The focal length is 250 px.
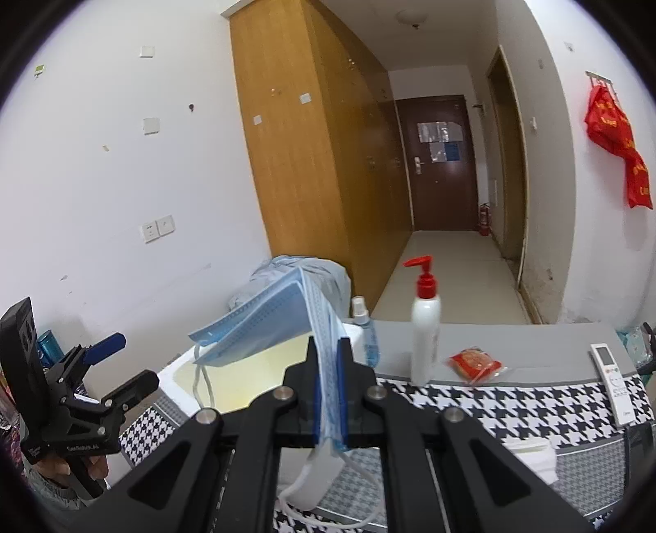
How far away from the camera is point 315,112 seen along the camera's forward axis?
1171 mm

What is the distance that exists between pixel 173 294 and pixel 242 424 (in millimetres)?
1259

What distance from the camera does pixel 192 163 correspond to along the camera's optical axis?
1.107 metres

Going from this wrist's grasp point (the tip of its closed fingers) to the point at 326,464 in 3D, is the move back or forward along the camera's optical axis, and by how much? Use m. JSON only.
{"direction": "forward", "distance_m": 0.079}

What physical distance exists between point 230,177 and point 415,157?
2874 mm

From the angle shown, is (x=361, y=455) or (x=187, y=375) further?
(x=361, y=455)

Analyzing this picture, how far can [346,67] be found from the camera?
139.4cm

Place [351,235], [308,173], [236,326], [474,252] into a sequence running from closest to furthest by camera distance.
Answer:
[236,326]
[308,173]
[351,235]
[474,252]

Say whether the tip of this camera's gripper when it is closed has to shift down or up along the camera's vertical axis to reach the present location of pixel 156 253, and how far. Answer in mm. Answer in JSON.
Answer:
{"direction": "up", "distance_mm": 156}

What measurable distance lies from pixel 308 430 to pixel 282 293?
0.081 metres

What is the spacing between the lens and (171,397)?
191mm

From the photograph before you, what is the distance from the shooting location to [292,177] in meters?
1.417

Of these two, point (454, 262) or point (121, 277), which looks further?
point (454, 262)

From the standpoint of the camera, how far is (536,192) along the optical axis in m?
1.189

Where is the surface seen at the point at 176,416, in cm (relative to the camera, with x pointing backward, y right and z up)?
(-35.0, -27.9, -25.3)

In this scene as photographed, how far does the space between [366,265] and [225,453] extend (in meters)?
1.738

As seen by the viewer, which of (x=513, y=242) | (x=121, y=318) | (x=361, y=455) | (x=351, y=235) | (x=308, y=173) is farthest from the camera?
(x=513, y=242)

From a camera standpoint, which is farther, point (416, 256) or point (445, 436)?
point (416, 256)

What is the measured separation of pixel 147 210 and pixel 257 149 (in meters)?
0.821

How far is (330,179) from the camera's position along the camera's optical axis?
132.9cm

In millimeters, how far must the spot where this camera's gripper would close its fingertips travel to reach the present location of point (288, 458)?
116

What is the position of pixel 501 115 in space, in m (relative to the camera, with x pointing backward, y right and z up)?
(-1.623, 1.691, 1.600)

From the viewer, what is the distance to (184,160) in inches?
41.51

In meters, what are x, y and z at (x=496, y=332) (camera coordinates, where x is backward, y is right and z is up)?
(-0.405, 0.330, -0.105)

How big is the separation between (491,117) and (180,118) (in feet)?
9.430

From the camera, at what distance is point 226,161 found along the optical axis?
1.309 m

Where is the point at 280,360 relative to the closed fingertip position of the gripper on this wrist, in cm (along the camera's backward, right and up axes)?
(-13.9, -5.5, -5.4)
